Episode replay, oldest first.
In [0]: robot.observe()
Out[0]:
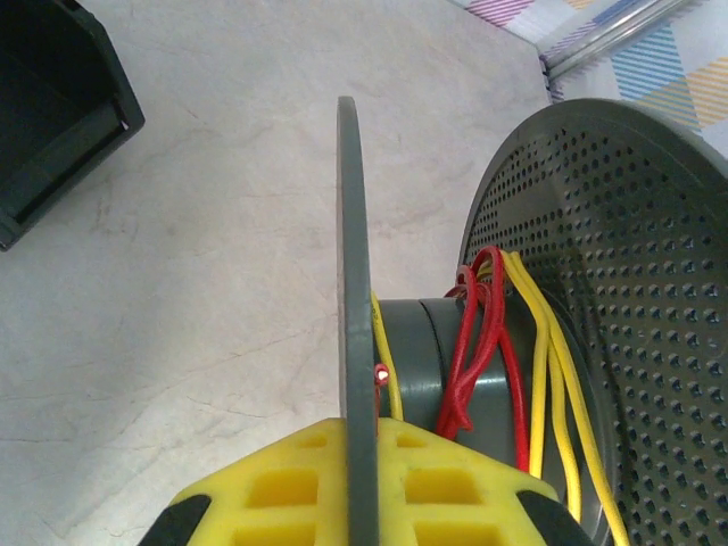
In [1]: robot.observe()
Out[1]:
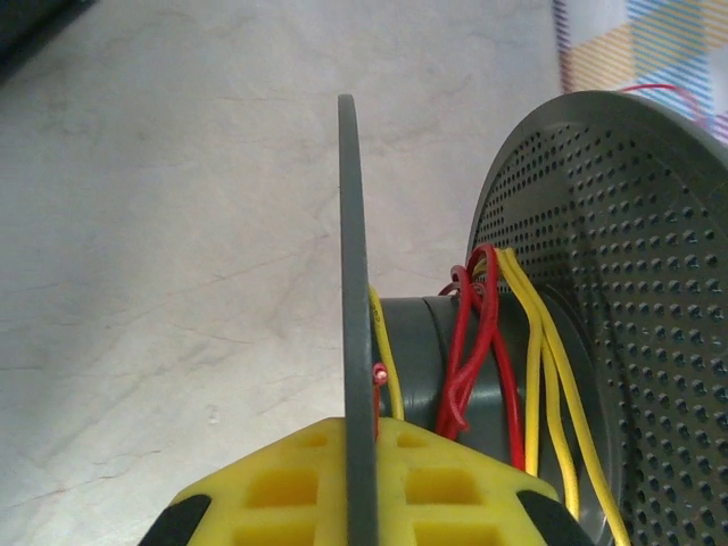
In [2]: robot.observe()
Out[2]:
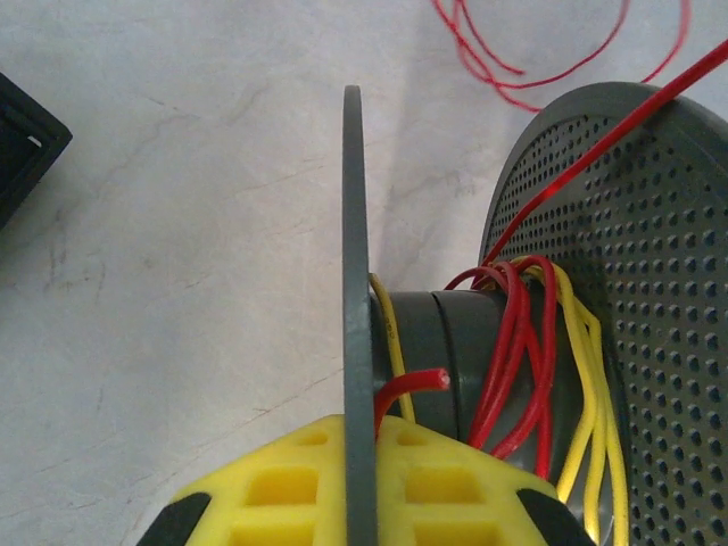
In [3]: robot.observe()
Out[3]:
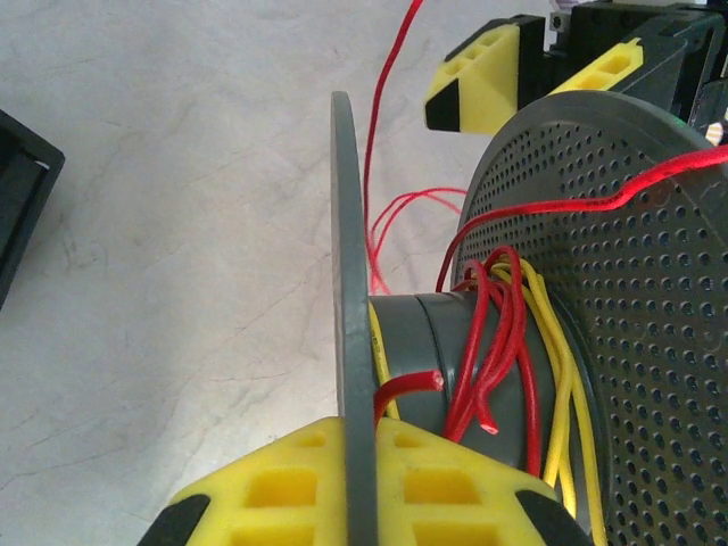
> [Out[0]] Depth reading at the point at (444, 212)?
51.1 centimetres
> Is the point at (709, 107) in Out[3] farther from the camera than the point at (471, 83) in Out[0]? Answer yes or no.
no
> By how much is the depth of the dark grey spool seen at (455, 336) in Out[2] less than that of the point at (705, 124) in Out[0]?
52.2 centimetres
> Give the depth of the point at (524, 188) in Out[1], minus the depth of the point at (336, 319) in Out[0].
-23.2 centimetres
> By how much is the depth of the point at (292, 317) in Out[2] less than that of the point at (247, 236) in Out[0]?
10.2 centimetres
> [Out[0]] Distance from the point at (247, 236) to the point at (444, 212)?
24.5 centimetres
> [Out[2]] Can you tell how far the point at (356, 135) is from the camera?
7.8 centimetres
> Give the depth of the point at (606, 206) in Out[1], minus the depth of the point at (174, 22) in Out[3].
-27.7 centimetres
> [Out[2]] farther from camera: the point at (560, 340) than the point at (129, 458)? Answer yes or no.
no
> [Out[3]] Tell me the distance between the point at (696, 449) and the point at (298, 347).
30.1 centimetres
